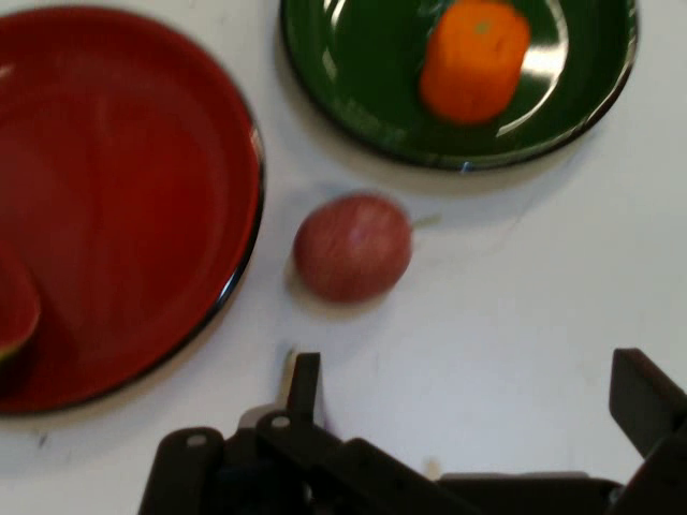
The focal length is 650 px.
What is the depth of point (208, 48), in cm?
44.0
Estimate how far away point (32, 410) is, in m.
0.324
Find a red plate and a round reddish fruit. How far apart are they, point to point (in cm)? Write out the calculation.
Red plate: pixel (129, 192), depth ≈ 39.8 cm
Round reddish fruit: pixel (352, 247), depth ≈ 33.7 cm
Difference across the image ≈ 13.9 cm
Depth difference = 39.8 - 33.7 = 6.1 cm
Distance = √(difference across the image² + depth difference²) = √(13.9² + 6.1²) = 15.2 cm
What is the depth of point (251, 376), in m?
0.366
